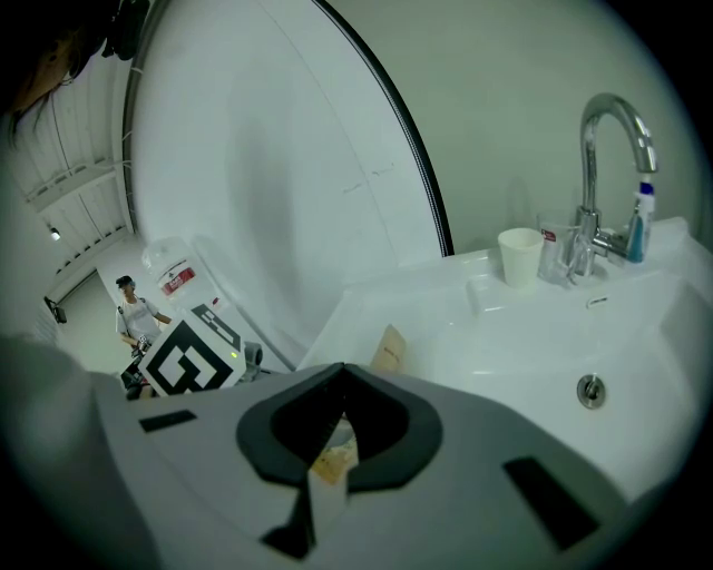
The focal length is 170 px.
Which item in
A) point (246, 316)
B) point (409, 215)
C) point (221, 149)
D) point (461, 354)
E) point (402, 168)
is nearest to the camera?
point (461, 354)

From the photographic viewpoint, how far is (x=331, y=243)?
0.391m

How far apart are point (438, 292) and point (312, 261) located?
31.8 cm

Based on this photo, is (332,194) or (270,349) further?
(270,349)

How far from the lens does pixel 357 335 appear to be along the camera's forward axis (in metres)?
0.313

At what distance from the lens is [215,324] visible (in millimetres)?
117

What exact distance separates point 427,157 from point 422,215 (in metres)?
0.180

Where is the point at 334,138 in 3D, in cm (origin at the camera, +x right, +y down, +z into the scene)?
(-4.0, -27.5, 25.9)

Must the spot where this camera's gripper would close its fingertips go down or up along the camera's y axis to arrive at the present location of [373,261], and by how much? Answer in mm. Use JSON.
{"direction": "up", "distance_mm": 104}

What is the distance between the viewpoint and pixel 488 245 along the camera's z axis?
373mm

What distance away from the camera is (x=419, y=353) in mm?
229

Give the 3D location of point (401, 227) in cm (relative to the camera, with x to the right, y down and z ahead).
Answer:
(8.9, -10.9, 31.3)

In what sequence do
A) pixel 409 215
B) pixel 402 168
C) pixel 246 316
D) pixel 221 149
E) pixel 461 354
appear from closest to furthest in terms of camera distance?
pixel 461 354 → pixel 402 168 → pixel 409 215 → pixel 221 149 → pixel 246 316

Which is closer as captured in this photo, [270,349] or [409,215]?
[409,215]

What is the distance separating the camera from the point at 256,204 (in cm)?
40.2

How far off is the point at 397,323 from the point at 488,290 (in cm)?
17.1

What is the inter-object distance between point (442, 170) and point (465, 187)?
0.067 metres

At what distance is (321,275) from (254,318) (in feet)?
1.979

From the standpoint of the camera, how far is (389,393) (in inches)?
2.61

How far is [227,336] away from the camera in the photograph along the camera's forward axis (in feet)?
0.384

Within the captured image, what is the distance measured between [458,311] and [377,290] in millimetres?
179

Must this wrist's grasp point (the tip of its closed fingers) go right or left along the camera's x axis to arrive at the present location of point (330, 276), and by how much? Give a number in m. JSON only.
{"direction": "left", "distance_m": 0.062}

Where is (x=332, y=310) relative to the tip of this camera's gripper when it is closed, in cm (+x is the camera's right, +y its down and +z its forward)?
(-6.6, 3.0, 41.3)

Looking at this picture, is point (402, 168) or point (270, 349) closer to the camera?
point (402, 168)

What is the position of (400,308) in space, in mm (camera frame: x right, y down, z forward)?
(89, 51, 326)

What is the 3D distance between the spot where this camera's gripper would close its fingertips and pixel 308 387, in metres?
0.038

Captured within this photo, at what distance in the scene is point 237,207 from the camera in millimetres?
432
